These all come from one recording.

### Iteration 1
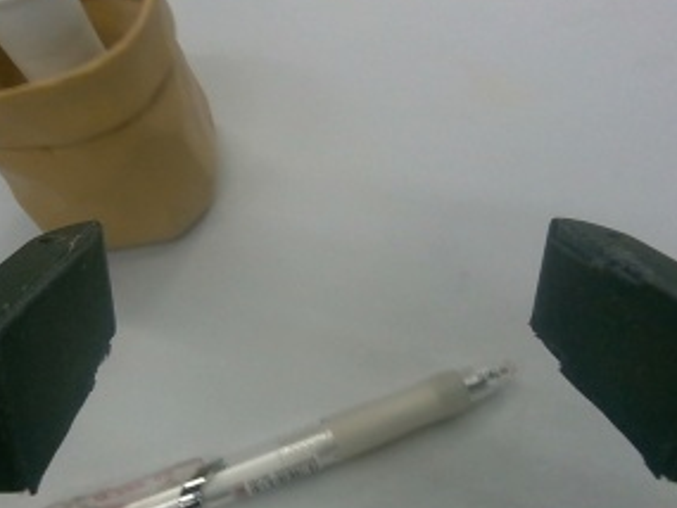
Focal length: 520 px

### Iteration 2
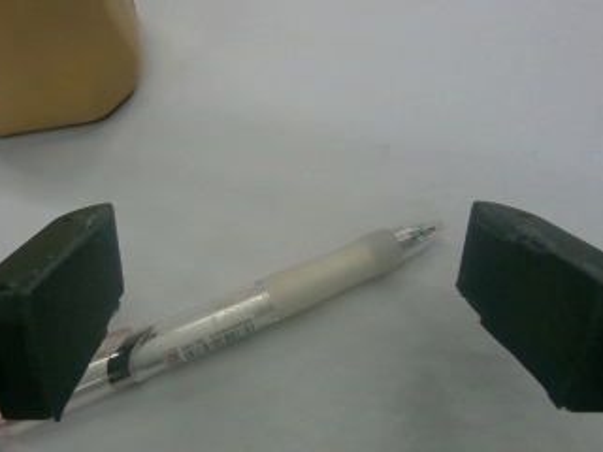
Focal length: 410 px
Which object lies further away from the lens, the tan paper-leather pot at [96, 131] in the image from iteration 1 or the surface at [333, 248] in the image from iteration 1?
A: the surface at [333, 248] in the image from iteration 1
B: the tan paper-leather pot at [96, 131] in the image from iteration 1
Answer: A
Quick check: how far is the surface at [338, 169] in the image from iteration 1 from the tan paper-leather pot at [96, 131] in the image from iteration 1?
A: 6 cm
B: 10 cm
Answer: B
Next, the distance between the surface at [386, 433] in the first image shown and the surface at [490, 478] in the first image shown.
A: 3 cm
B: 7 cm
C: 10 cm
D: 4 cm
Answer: A
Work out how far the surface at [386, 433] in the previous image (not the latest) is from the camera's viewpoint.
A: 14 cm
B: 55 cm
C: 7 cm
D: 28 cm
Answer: A
